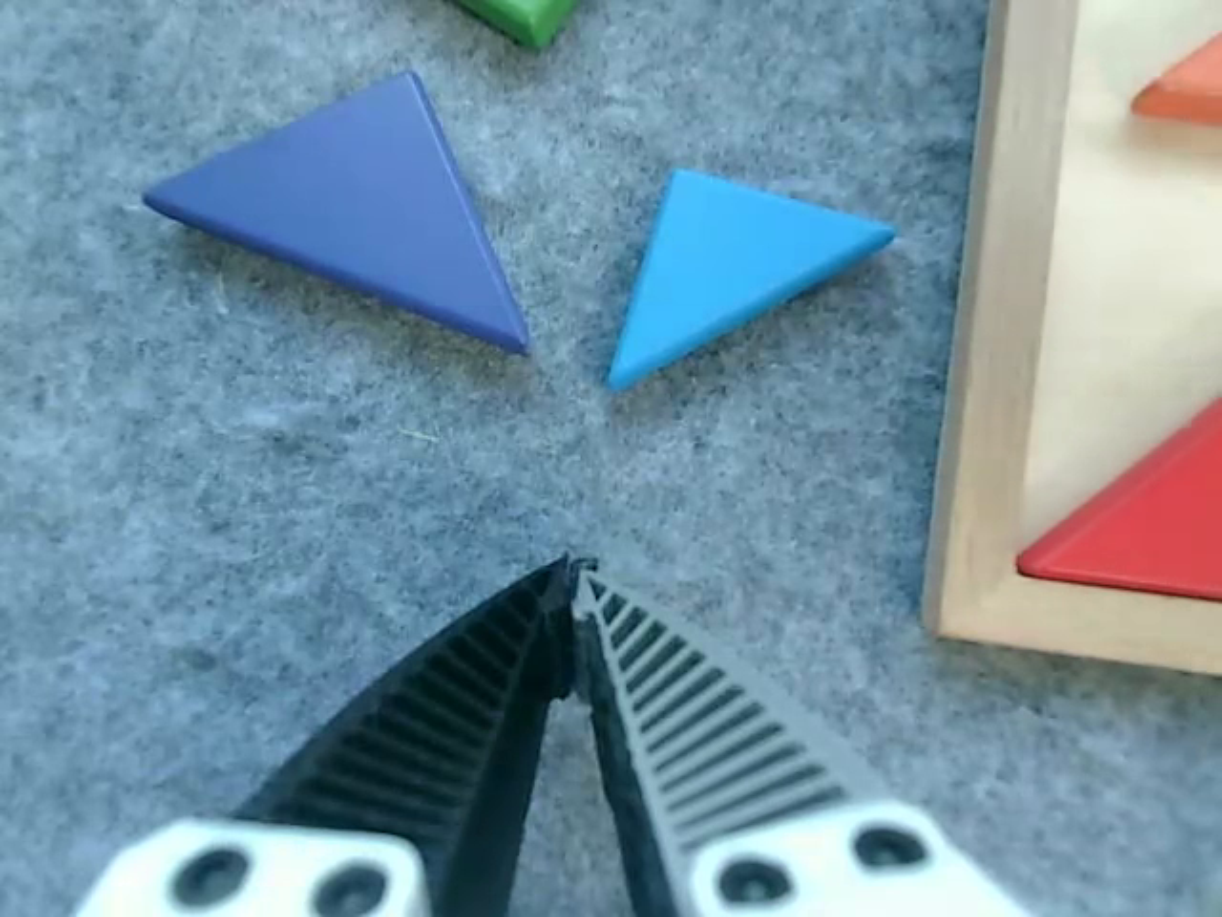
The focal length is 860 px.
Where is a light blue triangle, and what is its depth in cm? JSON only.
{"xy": [726, 258], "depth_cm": 12.6}
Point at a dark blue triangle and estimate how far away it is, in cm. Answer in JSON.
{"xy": [354, 201], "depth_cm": 13.0}
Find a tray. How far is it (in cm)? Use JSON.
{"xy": [974, 383], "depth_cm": 12.3}
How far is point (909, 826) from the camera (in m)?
0.074
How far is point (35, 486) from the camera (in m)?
0.140
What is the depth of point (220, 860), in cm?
7.3
